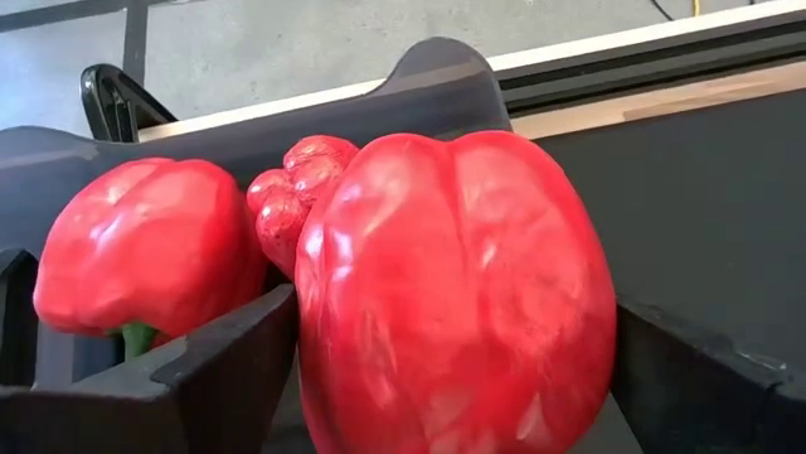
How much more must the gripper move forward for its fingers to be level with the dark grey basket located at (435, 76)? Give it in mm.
71 mm
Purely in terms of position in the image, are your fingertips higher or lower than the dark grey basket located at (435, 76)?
lower
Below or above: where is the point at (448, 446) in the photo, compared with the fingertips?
below
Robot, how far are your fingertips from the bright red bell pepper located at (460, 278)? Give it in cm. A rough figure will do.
3 cm
